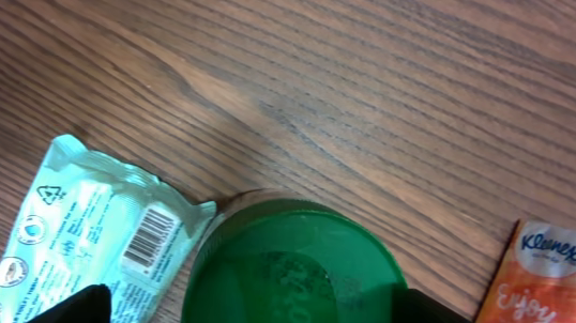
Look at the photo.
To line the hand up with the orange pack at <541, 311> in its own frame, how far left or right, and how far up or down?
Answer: To center the orange pack at <541, 311> on the tool axis, the gripper moves 5.0 in to the right and 1.9 in down.
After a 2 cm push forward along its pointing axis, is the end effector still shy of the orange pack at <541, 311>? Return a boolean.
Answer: True
